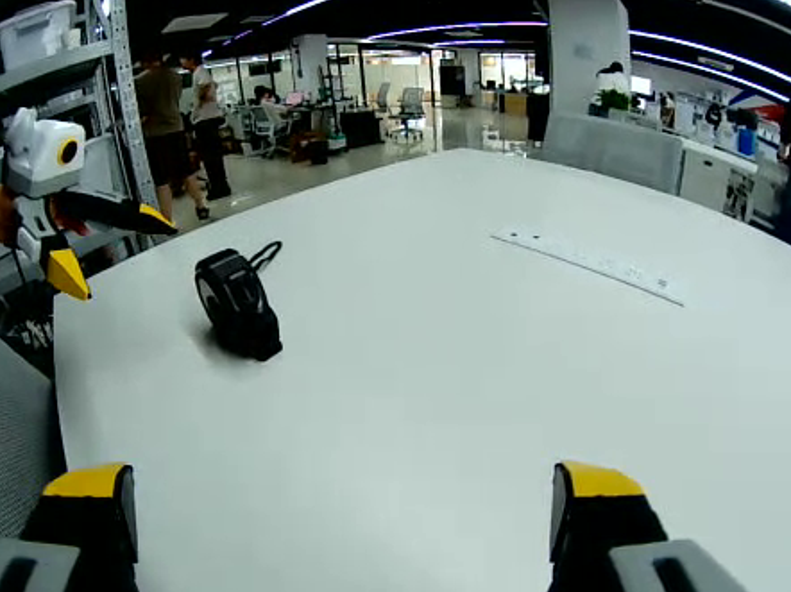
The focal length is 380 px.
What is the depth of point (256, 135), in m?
4.893
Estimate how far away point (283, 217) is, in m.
0.666
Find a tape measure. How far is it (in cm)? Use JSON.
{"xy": [237, 303], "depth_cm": 31.7}
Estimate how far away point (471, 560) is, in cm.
16.3
